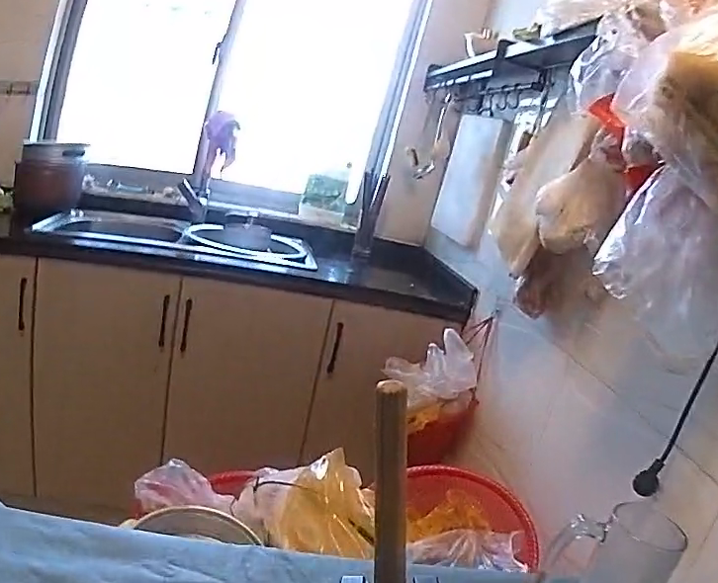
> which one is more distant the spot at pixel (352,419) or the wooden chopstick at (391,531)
The spot at pixel (352,419) is farther.
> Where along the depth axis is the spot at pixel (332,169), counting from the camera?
Estimated at 200 cm.
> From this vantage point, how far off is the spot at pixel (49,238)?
I'd say 135 cm.
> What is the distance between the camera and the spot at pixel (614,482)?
It's roughly 81 cm from the lens.
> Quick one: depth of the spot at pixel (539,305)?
Approximately 111 cm.
